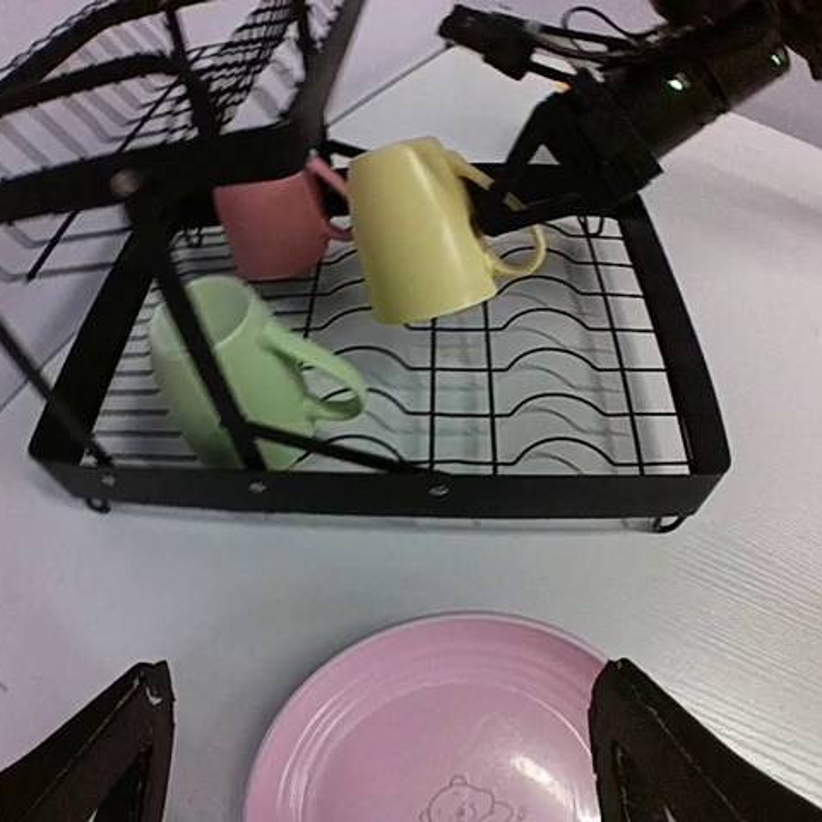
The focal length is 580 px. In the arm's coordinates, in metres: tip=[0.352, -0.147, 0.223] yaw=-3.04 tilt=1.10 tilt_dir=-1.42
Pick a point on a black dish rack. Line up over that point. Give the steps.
Black dish rack: pixel (367, 490)
Where the gripper would land: (421, 753)
Gap right in the picture ≈ -0.023 m
Gap up in the picture ≈ 0.130 m
Picture right, in the arm's axes = (cos(yaw), sin(yaw)) = (cos(-3.04), sin(-3.04)) = (-0.995, -0.101)
Picture up, in the arm's axes = (-sin(yaw), cos(yaw)) = (0.101, -0.995)
Move = gap right × picture right + gap up × picture up = -0.023 × (-0.995, -0.101) + 0.130 × (0.101, -0.995) = (0.036, -0.127) m
Goal = tip + move = (0.352, -0.147) + (0.036, -0.127) = (0.388, -0.274) m
Length of the move = √(0.036² + (-0.127)²) = 0.132 m
Already lined up (within 0.02 m)? 0.132 ≥ 0.02, so no
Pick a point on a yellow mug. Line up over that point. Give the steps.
Yellow mug: pixel (425, 232)
Where the gripper would land: (421, 753)
Gap right in the picture ≈ 0.016 m
Gap up in the picture ≈ 0.251 m
Picture right, in the arm's axes = (cos(yaw), sin(yaw)) = (cos(-3.04), sin(-3.04)) = (-0.995, -0.101)
Picture up, in the arm's axes = (-sin(yaw), cos(yaw)) = (0.101, -0.995)
Move = gap right × picture right + gap up × picture up = 0.016 × (-0.995, -0.101) + 0.251 × (0.101, -0.995) = (0.009, -0.251) m
Goal = tip + move = (0.352, -0.147) + (0.009, -0.251) = (0.361, -0.398) m
Length of the move = √(0.009² + (-0.251)²) = 0.251 m
Already lined up (within 0.02 m)? 0.251 ≥ 0.02, so no
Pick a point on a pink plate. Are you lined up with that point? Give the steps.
Pink plate: pixel (451, 737)
Where the gripper would land: (421, 753)
Gap right in the picture ≈ 0.014 m
Gap up in the picture ≈ 0.008 m
Picture right, in the arm's axes = (cos(yaw), sin(yaw)) = (cos(-3.04), sin(-3.04)) = (-0.995, -0.101)
Picture up, in the arm's axes = (-sin(yaw), cos(yaw)) = (0.101, -0.995)
Move = gap right × picture right + gap up × picture up = 0.014 × (-0.995, -0.101) + 0.008 × (0.101, -0.995) = (-0.013, -0.009) m
Goal = tip + move = (0.352, -0.147) + (-0.013, -0.009) = (0.339, -0.156) m
Length of the move = √((-0.013)² + (-0.009)²) = 0.016 m
Lined up (within 0.02 m)? 0.016 < 0.02, so yes
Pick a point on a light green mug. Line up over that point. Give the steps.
Light green mug: pixel (257, 381)
Where the gripper would land: (421, 753)
Gap right in the picture ≈ -0.074 m
Gap up in the picture ≈ 0.170 m
Picture right, in the arm's axes = (cos(yaw), sin(yaw)) = (cos(-3.04), sin(-3.04)) = (-0.995, -0.101)
Picture up, in the arm's axes = (-sin(yaw), cos(yaw)) = (0.101, -0.995)
Move = gap right × picture right + gap up × picture up = -0.074 × (-0.995, -0.101) + 0.170 × (0.101, -0.995) = (0.091, -0.162) m
Goal = tip + move = (0.352, -0.147) + (0.091, -0.162) = (0.443, -0.309) m
Length of the move = √(0.091² + (-0.162)²) = 0.186 m
Already lined up (within 0.02 m)? 0.186 ≥ 0.02, so no
